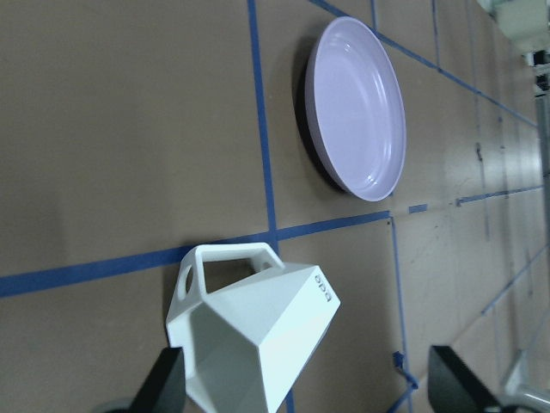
What depth would a depth sensor at the camera report for the point at (113, 104)?

about 24.1 centimetres

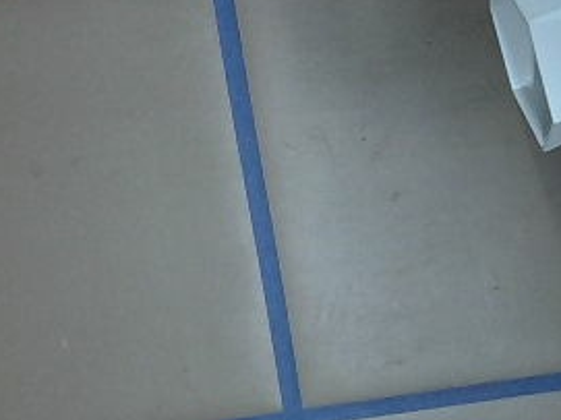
What depth would a depth sensor at the camera report for the point at (448, 255)?

about 47.8 centimetres

